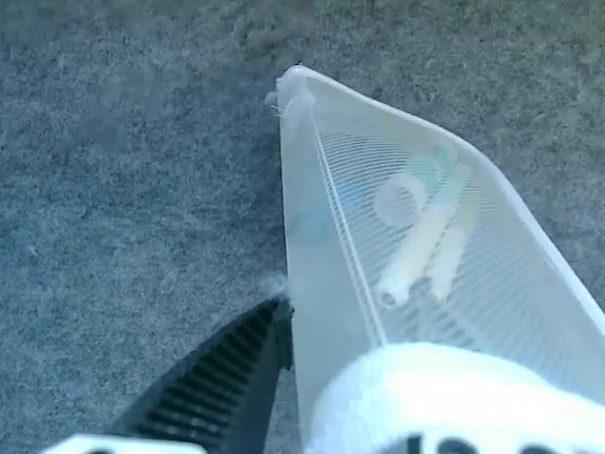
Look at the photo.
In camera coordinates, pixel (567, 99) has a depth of 11 inches.
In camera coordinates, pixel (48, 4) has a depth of 12 inches.
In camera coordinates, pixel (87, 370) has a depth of 10 inches.
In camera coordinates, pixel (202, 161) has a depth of 11 inches.
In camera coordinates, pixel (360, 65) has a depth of 11 inches.
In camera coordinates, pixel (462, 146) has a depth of 11 inches.
